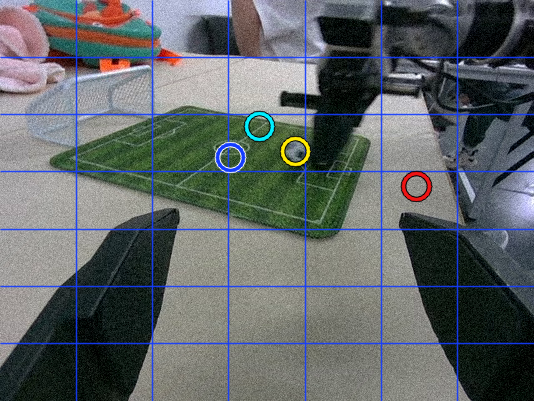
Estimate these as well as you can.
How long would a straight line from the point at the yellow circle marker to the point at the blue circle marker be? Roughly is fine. Approximately 2 inches
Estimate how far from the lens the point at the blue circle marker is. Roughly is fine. Approximately 11 inches
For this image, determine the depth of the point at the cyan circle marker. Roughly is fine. Approximately 14 inches
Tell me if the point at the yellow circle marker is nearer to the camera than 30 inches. Yep
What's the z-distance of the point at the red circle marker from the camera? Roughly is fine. Approximately 10 inches
